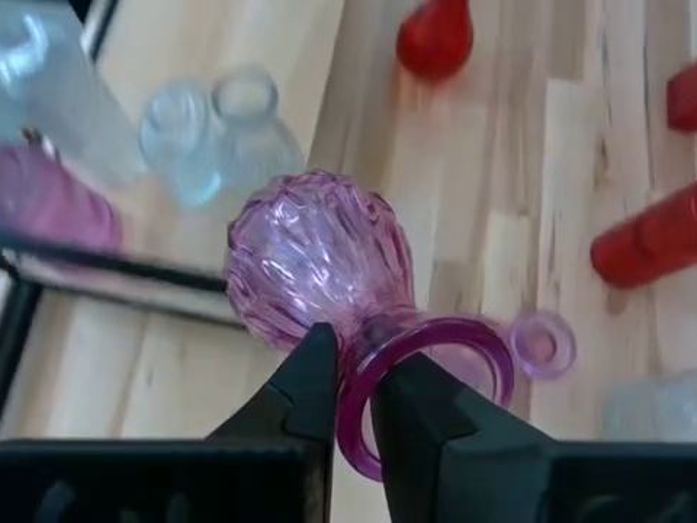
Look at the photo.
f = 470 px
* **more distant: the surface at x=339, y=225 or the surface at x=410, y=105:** surface at x=410, y=105
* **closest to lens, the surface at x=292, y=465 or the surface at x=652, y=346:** surface at x=292, y=465
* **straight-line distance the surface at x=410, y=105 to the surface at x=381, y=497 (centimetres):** 34
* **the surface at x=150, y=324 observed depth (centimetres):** 37
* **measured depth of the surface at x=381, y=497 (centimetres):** 35
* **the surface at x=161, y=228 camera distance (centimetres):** 35
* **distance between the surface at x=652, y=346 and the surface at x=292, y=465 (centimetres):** 44
